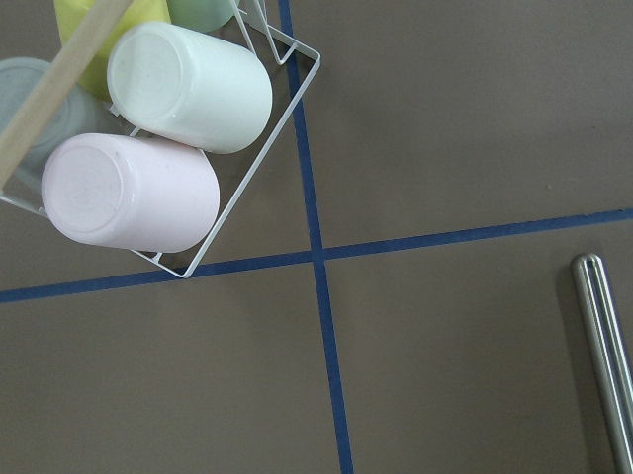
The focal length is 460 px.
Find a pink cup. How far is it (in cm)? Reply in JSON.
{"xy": [117, 192], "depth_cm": 22.7}
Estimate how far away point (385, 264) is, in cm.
39.0
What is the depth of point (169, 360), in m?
0.38
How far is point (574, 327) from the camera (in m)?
0.38
